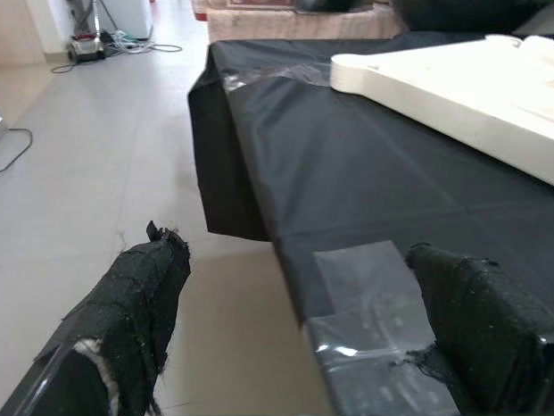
Can you tell how far the spot at pixel (309, 322) is from the camera? Use inches.
6.9

Does the spot at pixel (204, 86) appear closer to the camera than the spot at pixel (427, 67) in this picture?
No.

Of the two, the spot at pixel (517, 381) and the spot at pixel (236, 83), which is closest to the camera?
spot at pixel (517, 381)

From this vantage point, how far off is the spot at pixel (296, 286)? Use inches.
7.7

Can you tell how far the spot at pixel (283, 123) is from the camera? Use inches.
14.1

